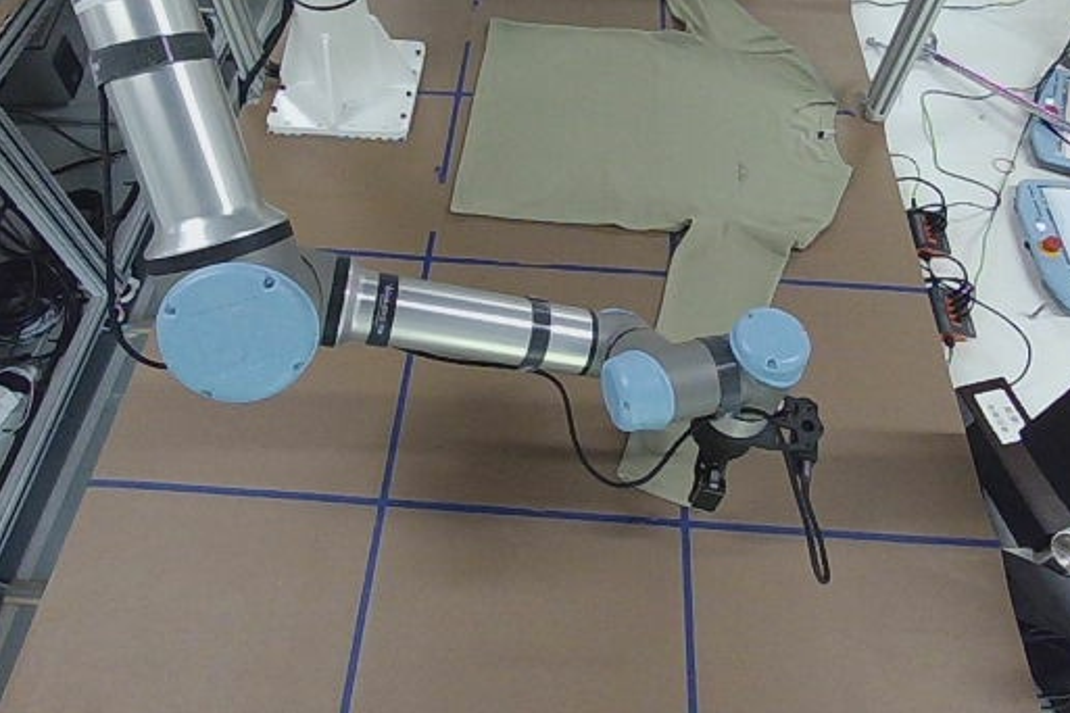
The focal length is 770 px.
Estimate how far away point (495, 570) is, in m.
0.973
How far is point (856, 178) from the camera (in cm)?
135.4
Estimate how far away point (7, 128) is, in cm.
165.3
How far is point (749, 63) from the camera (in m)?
1.525
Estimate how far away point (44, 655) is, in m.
0.913
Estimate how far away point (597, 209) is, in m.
1.323
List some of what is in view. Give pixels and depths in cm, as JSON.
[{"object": "aluminium frame post", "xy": [877, 94], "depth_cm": 138.4}]
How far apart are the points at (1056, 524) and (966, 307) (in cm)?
36.7
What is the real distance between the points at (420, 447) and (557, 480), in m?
0.196
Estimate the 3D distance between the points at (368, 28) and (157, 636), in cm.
98.3
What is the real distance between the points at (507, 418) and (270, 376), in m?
0.525
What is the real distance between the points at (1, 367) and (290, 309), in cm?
173.8
